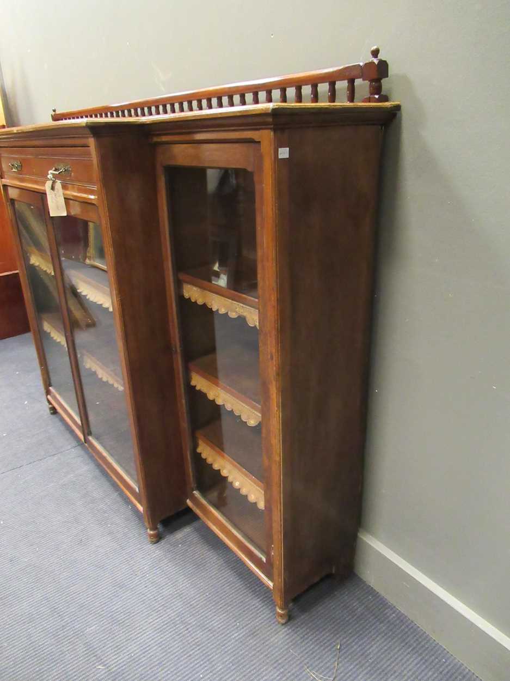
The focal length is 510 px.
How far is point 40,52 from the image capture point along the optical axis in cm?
230

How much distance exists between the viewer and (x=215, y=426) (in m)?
1.46

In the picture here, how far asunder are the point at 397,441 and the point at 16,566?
1.15 meters

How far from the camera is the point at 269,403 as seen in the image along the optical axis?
104cm

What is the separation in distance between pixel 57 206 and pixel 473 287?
3.46 feet

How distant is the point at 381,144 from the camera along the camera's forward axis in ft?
3.28

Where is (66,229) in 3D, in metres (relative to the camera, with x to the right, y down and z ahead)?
(-0.57, -0.33, 1.53)

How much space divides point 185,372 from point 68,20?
5.22 feet

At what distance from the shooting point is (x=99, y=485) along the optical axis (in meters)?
1.80

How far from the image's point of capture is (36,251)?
182 cm

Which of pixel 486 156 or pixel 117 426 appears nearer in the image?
pixel 486 156

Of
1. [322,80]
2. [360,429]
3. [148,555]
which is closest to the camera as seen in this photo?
[322,80]

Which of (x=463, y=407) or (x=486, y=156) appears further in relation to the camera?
(x=463, y=407)

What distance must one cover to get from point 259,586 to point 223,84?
1.38m

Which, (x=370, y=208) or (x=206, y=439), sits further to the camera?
(x=206, y=439)

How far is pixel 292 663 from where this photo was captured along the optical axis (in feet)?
3.89

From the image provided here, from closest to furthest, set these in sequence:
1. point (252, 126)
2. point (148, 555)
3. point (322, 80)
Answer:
1. point (252, 126)
2. point (322, 80)
3. point (148, 555)

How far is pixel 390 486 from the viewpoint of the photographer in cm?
125

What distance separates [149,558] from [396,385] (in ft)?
2.94

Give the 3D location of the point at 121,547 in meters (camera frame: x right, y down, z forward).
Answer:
(-0.40, 0.63, 1.53)

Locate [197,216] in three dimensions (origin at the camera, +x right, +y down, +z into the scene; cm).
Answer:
(-14, -31, 127)

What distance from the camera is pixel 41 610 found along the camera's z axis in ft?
4.41

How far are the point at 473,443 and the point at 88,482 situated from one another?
1339 millimetres
